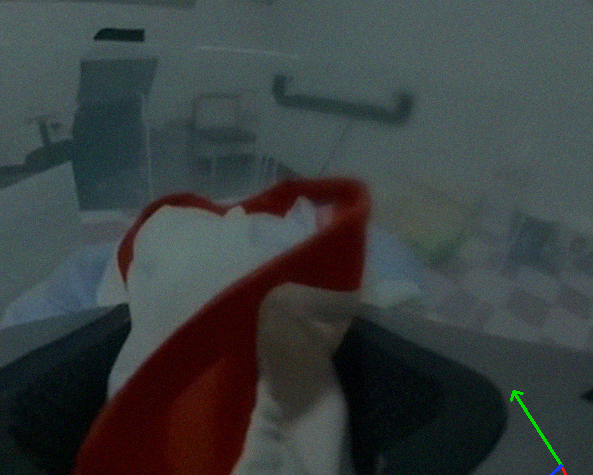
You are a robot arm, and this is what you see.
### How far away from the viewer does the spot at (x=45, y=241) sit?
Looks like 21.6 cm.

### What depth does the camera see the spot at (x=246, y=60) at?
I'd say 36.2 cm.

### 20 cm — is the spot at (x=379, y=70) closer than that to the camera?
No.

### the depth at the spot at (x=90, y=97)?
I'd say 23.2 cm.

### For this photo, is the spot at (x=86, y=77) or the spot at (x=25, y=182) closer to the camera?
Closer: the spot at (x=25, y=182)

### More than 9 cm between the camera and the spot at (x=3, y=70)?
Yes.

